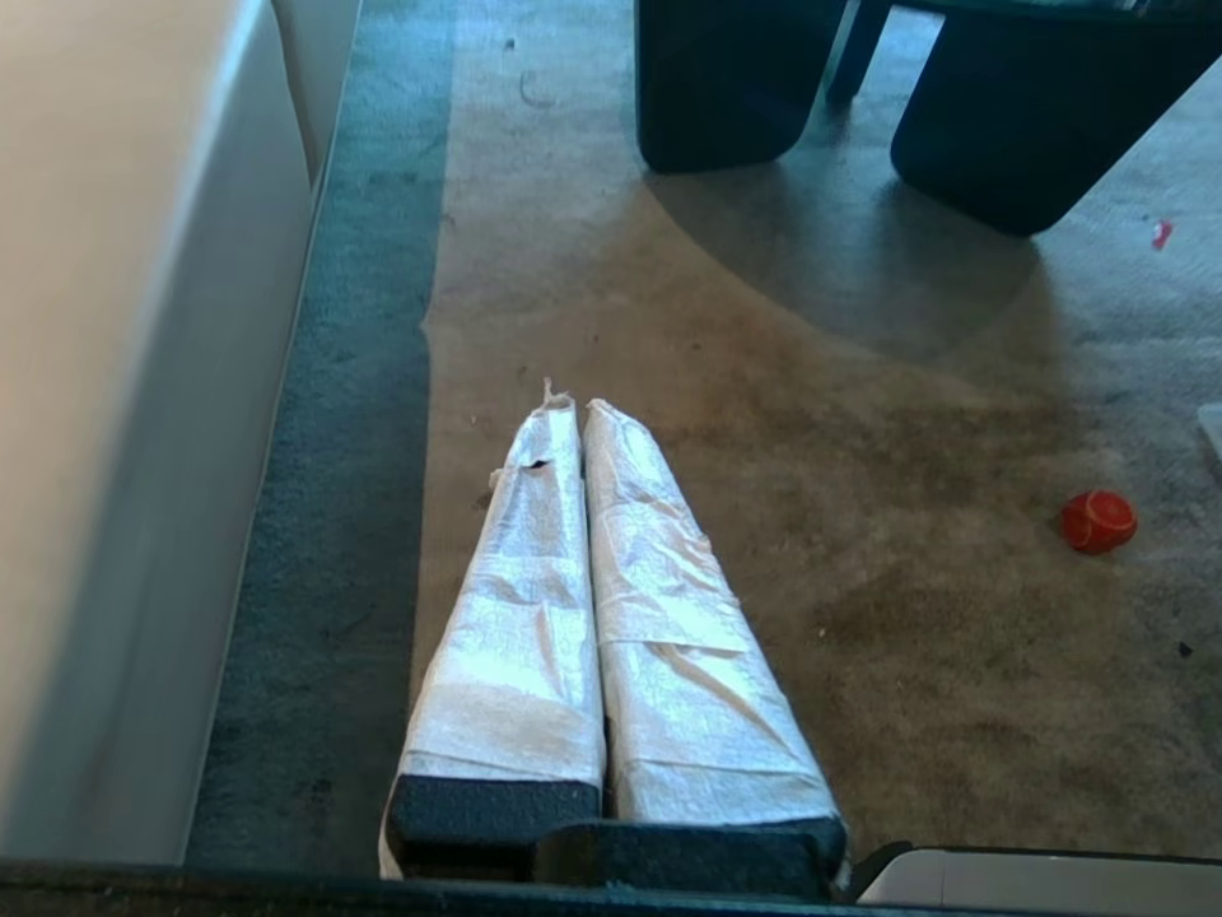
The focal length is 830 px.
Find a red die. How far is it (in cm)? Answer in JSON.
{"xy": [1097, 521], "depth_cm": 84.0}
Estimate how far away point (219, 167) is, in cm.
57.2
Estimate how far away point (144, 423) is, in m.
0.449
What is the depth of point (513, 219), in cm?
116.3
